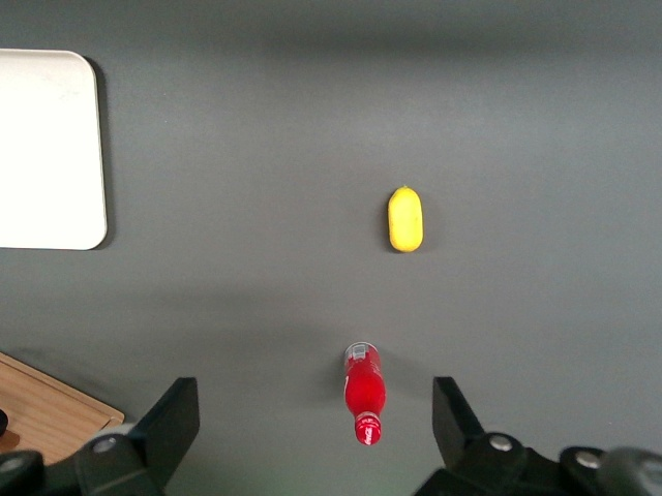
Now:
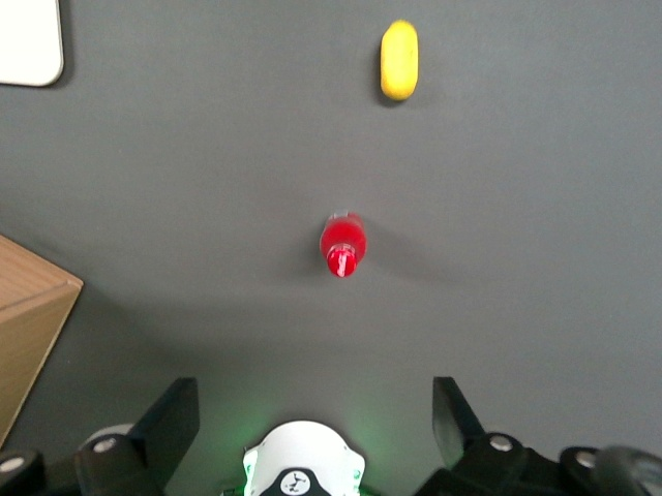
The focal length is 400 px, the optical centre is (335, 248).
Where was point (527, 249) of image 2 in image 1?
[528, 368]
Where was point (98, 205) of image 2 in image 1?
[137, 346]
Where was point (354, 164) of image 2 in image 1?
[368, 303]
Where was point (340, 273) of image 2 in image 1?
[367, 442]
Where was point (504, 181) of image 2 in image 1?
[504, 311]
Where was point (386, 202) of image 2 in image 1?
[398, 334]
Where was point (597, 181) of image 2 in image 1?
[588, 306]
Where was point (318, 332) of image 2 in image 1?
[340, 449]
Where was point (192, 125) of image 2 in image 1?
[222, 276]
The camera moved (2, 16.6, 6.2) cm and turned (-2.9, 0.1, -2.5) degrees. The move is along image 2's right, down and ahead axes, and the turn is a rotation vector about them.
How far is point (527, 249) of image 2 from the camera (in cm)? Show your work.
Same point in image 1: (528, 368)
Lens distortion: small
Corrected for the turn = (528, 368) rotated by (2.9, -0.1, 2.5) degrees = (520, 354)
Disparity in y = 354 - 249 = 105 px
Pixels from centre = 354 - 248 = 106 px
Depth = (focal length * move down - pixels from centre * move ahead) / disparity = (400 * 16.6 - 106 * 6.2) / 105 = (6640 - 657.2) / 105 = 5982.8 / 105 = 57.0 cm
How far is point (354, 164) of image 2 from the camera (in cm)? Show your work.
Same point in image 1: (368, 303)
Lens distortion: small
Corrected for the turn = (368, 303) rotated by (2.9, -0.1, 2.5) degrees = (365, 284)
Disparity in y = 284 - 164 = 120 px
Pixels from centre = 284 - 248 = 36 px
Depth = (focal length * move down - pixels from centre * move ahead) / disparity = (400 * 16.6 - 36 * 6.2) / 120 = (6640 - 223.2) / 120 = 6416.8 / 120 = 53.5 cm
